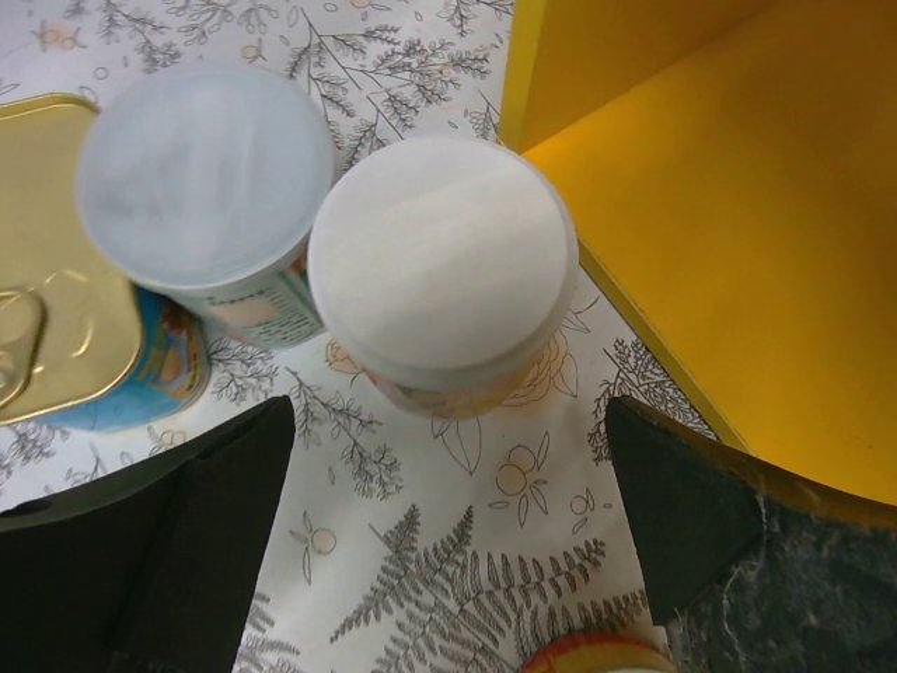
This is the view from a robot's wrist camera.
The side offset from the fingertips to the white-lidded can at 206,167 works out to 64 mm to the left.
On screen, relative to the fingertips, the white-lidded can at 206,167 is higher.
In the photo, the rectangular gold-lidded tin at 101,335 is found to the left of the gripper.
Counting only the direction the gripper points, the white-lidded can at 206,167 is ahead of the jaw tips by 45 mm.
